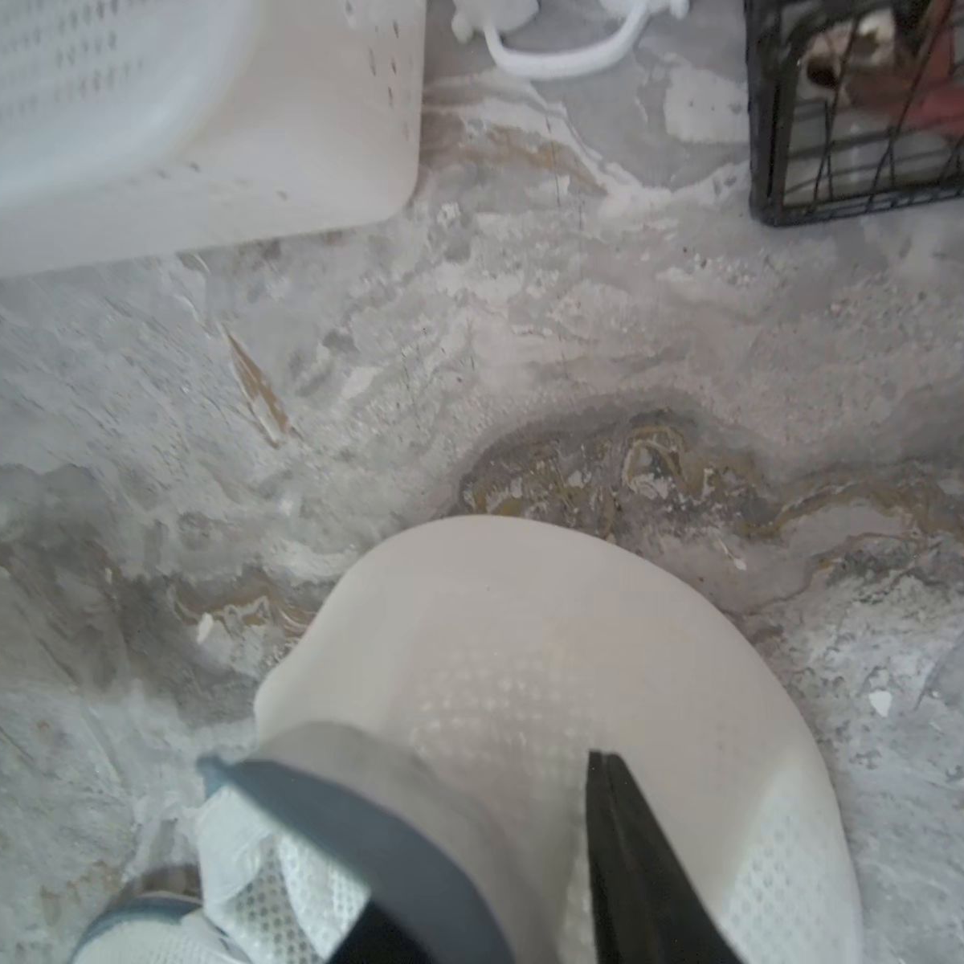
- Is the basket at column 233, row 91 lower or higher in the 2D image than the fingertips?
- higher
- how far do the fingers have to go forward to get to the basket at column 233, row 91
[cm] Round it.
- ~5 cm
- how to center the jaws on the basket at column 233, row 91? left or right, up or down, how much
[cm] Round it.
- left: 5 cm, then up: 10 cm
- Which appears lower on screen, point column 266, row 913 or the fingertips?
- point column 266, row 913
